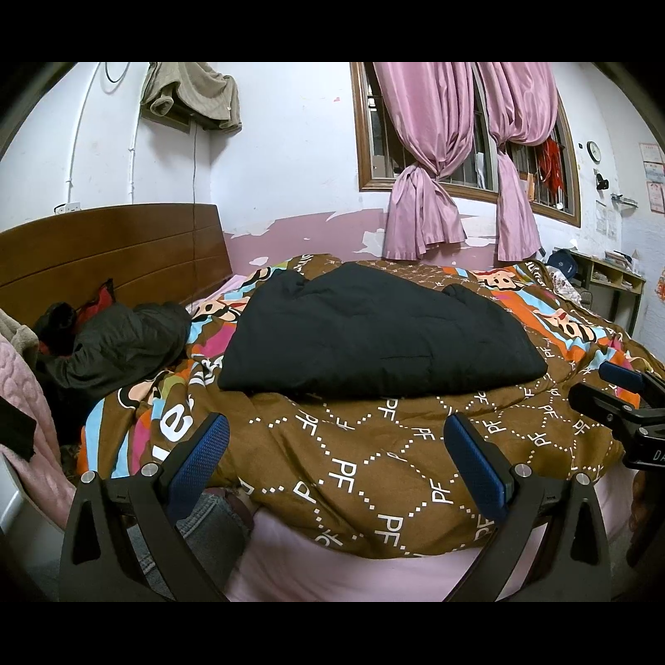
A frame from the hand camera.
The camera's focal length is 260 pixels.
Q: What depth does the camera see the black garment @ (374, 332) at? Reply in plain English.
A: The image puts the black garment @ (374, 332) at a depth of 31.0 cm.
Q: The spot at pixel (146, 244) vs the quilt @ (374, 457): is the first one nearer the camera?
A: Nope.
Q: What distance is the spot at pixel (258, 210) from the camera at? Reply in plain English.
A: The z-distance from the camera to the spot at pixel (258, 210) is 133.9 cm.
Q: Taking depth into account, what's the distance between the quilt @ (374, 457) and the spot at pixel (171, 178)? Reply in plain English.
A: The distance from the quilt @ (374, 457) to the spot at pixel (171, 178) is 139.8 cm.
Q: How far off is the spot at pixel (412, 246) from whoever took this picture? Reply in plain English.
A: The estimated depth of the spot at pixel (412, 246) from the camera is 130.5 cm.
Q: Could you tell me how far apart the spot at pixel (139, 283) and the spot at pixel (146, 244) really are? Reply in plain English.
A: The spot at pixel (139, 283) and the spot at pixel (146, 244) are 16.6 cm apart.
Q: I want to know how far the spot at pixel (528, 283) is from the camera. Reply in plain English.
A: Measured from the camera, the spot at pixel (528, 283) is 108.6 cm away.
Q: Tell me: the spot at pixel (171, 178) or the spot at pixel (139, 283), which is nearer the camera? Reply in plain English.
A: Of the spot at pixel (171, 178) and the spot at pixel (139, 283), the one in front from the camera's view is the spot at pixel (139, 283).
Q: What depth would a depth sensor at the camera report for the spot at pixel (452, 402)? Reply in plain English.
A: In this image, the depth of the spot at pixel (452, 402) is roughly 34.6 cm.
